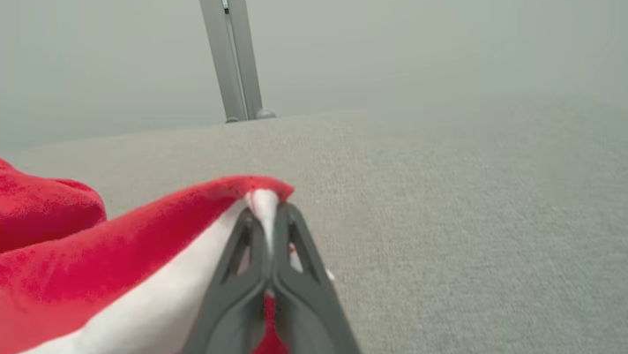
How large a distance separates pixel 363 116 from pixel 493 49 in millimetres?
431

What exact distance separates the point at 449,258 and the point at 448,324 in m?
0.05

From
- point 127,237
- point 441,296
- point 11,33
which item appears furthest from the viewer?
point 11,33

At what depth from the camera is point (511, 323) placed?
24.3cm

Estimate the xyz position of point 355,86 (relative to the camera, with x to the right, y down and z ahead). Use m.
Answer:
(0.075, -0.164, 0.813)

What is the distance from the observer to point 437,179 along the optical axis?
354 millimetres

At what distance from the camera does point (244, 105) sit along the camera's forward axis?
82.2 centimetres

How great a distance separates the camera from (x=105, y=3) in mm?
702

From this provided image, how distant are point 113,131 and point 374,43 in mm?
523

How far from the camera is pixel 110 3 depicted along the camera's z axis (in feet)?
2.31

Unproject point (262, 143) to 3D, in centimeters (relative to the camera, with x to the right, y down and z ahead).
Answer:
(-5.1, -3.3, 43.1)

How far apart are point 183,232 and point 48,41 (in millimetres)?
796

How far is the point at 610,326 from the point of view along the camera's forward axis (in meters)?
0.24

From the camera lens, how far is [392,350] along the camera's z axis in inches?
9.09

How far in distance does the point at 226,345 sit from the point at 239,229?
0.03 m

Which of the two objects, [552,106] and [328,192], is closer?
[328,192]

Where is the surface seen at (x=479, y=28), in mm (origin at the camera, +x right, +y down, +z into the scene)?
(273, -247, 766)

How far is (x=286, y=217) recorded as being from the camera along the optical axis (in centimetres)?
9.7

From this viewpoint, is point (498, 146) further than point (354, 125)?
No

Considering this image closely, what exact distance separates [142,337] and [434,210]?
0.828ft

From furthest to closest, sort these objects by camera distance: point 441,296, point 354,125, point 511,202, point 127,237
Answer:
point 354,125 → point 511,202 → point 441,296 → point 127,237

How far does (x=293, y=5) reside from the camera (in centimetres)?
73.4

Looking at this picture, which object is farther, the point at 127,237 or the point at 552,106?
the point at 552,106
